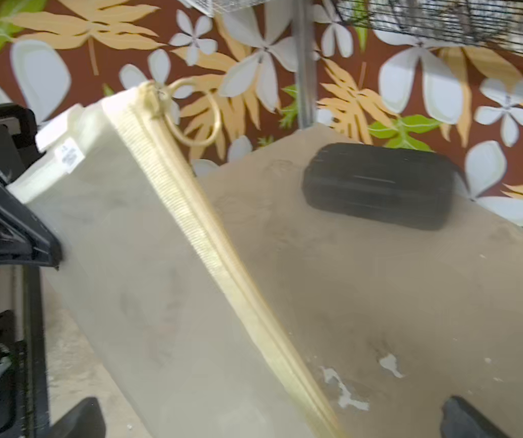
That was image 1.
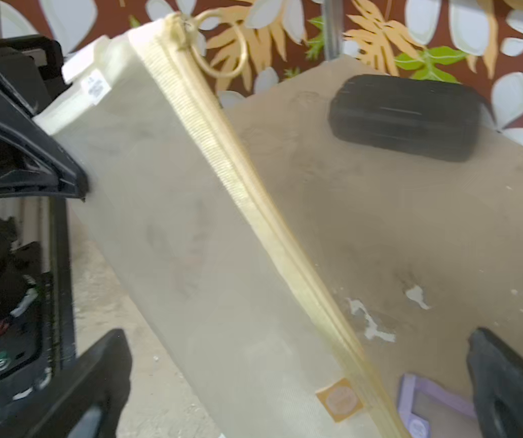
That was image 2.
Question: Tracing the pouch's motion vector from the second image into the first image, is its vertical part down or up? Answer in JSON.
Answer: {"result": "down"}

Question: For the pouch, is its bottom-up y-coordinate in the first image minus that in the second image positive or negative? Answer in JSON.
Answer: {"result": "negative"}

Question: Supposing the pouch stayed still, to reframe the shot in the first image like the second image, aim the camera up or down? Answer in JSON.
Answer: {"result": "down"}

